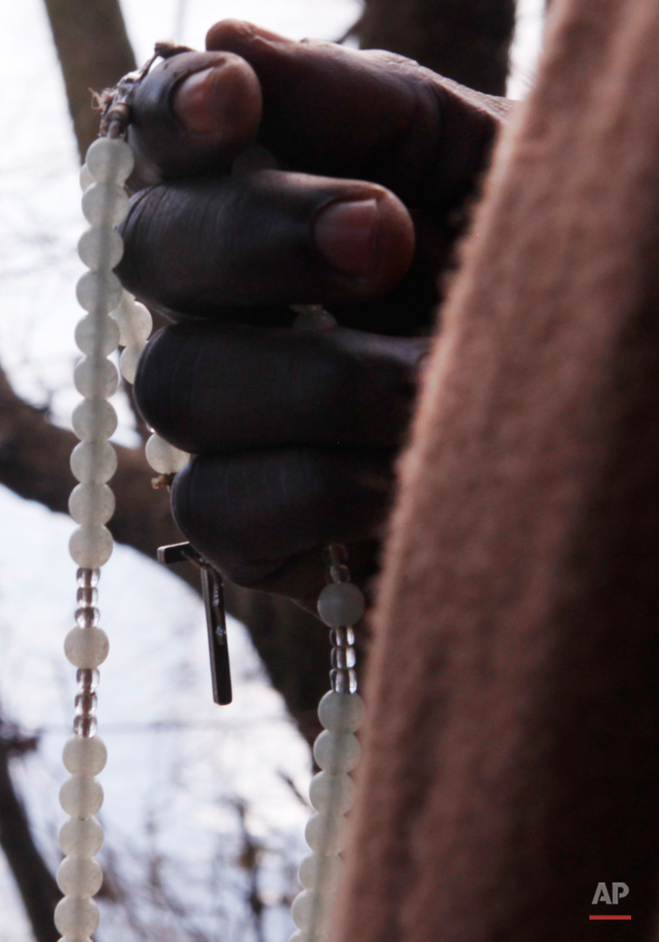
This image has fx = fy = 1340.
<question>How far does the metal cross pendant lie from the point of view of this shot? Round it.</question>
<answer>0.22 m</answer>
